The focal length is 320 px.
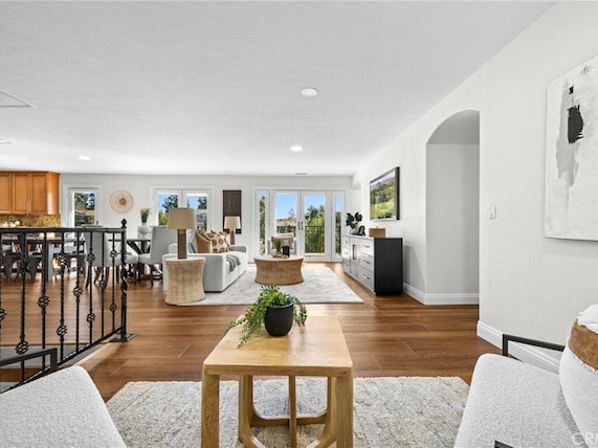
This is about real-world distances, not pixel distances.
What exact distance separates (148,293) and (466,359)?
4.10 m

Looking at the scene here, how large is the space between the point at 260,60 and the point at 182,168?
527 centimetres

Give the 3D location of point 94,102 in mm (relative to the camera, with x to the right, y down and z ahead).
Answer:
(-2226, -1332, 3480)

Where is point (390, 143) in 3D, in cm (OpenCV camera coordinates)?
(149, -131, 515)

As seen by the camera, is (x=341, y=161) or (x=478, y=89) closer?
(x=478, y=89)

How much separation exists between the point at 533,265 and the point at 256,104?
299 centimetres

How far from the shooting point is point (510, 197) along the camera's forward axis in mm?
2350

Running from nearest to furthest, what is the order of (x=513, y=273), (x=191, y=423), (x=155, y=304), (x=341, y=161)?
(x=191, y=423) → (x=513, y=273) → (x=155, y=304) → (x=341, y=161)

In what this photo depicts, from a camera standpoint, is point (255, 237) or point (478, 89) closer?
point (478, 89)

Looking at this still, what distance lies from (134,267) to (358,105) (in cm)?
476

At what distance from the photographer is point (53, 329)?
120 inches

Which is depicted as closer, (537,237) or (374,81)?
(537,237)

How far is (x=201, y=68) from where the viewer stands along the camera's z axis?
8.95ft

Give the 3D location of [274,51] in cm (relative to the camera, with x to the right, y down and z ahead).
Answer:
(-19, -134, 246)

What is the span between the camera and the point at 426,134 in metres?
3.76

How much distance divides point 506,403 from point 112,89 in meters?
3.81

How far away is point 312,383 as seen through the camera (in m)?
1.94

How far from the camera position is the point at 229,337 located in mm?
1396

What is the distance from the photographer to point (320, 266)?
7600 millimetres

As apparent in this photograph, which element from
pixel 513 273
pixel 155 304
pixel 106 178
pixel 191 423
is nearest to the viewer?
pixel 191 423

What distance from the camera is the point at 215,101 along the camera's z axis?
347 centimetres

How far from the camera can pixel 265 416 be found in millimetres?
1589

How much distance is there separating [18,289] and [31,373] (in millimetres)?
3397
